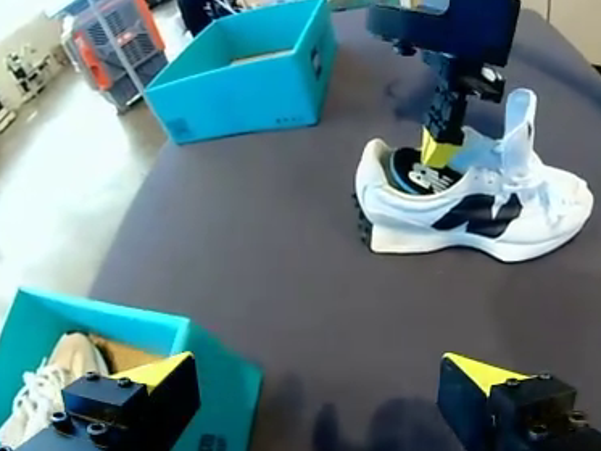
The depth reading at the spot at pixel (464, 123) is 484 mm.
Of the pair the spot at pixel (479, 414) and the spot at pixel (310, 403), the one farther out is the spot at pixel (310, 403).
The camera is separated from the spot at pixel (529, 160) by 262 mm.
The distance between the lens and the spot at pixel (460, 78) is 226 mm.
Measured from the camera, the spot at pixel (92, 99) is 3773 mm away.
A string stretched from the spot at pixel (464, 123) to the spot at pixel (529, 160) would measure 250 mm.
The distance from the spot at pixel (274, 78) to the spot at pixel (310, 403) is 457 mm.
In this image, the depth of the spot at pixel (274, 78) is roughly 503 mm.
